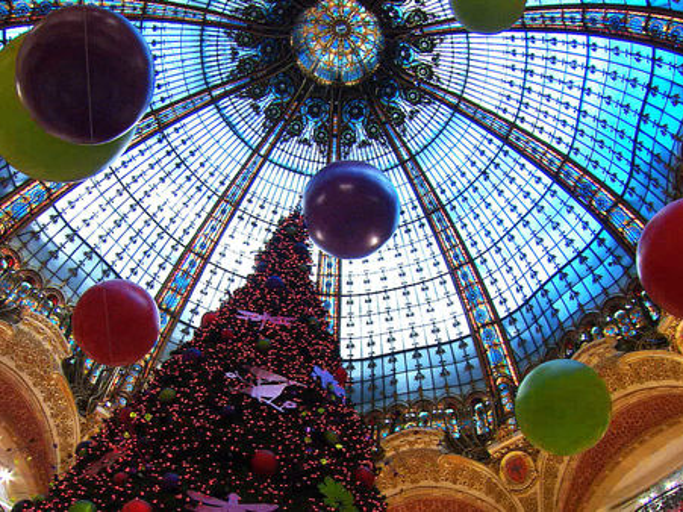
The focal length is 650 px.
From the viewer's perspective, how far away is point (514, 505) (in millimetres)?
14489

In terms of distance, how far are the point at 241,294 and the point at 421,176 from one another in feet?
24.5

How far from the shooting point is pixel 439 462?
49.4ft

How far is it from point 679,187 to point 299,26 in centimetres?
971

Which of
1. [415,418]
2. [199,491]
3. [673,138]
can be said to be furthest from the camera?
[415,418]

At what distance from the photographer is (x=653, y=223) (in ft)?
23.2

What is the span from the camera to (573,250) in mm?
16311

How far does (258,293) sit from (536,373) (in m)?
6.05

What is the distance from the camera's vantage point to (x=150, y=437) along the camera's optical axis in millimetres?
9099

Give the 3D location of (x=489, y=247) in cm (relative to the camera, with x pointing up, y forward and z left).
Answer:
(23, 1763, -404)

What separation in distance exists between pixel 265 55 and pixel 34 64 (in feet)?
39.7

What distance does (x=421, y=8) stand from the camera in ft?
52.6

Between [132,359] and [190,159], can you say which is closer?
[132,359]

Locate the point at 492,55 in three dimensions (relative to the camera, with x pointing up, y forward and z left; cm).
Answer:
(501, 1618, -378)

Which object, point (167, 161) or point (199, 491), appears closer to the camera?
point (199, 491)

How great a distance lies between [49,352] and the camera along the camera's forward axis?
14.2 m

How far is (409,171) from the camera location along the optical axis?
18120 mm

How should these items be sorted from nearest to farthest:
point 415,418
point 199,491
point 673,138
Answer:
1. point 199,491
2. point 673,138
3. point 415,418

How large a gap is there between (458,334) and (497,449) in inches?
144

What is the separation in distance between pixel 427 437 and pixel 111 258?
9.17 metres

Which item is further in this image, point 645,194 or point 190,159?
point 190,159

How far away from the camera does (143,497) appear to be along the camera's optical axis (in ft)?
25.5

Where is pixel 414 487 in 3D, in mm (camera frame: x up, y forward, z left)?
(-5390, 15094, -1696)
